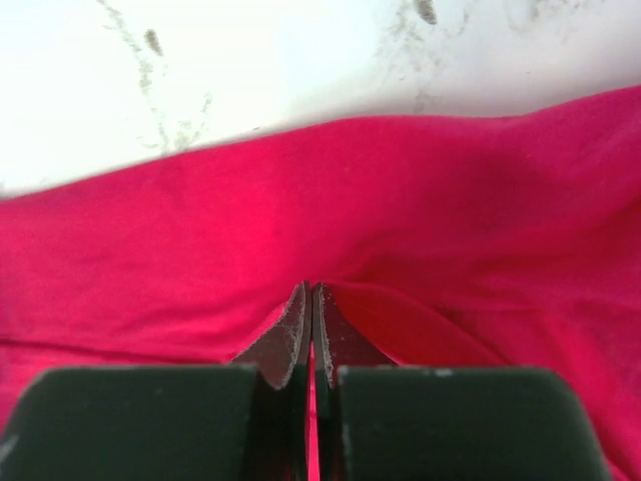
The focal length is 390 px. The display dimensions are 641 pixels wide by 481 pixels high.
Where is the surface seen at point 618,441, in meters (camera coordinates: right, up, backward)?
(0.115, -0.077, -0.149)

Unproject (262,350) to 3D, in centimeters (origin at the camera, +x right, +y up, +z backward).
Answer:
(-1.2, -2.4, -8.7)

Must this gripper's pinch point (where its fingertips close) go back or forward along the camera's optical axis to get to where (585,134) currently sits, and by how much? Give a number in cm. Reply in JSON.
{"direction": "back", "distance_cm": 2.4}

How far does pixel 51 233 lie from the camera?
253 mm

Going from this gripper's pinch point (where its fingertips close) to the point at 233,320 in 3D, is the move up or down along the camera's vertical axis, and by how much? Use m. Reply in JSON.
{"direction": "down", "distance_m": 0.021}

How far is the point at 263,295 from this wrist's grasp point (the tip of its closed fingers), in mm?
57

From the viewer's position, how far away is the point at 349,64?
0.158 metres

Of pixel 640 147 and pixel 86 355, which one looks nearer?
pixel 640 147

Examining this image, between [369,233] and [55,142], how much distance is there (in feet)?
0.660

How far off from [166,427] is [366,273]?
0.147m

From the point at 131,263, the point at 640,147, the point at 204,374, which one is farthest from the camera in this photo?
the point at 131,263

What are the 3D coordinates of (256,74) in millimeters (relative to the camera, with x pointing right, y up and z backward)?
(-28, 75, -174)

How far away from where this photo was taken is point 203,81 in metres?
0.185

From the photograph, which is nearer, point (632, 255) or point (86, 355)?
point (632, 255)

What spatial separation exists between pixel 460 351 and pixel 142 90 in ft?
0.647

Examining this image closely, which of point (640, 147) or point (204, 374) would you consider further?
point (640, 147)

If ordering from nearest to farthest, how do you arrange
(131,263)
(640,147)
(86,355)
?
(640,147) → (131,263) → (86,355)

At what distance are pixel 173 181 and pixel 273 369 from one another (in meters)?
0.154

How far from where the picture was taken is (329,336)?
3.72 inches

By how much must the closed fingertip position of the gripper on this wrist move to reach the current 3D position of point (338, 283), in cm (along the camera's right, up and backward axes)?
(1.1, 0.2, -2.9)

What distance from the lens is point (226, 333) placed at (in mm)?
213

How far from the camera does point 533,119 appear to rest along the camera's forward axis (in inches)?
5.07

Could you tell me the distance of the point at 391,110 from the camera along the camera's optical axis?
15.8cm

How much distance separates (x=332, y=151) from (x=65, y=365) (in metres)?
0.267

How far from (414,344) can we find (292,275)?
0.211ft

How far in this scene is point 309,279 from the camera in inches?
7.37

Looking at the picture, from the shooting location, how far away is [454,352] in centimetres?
16.2
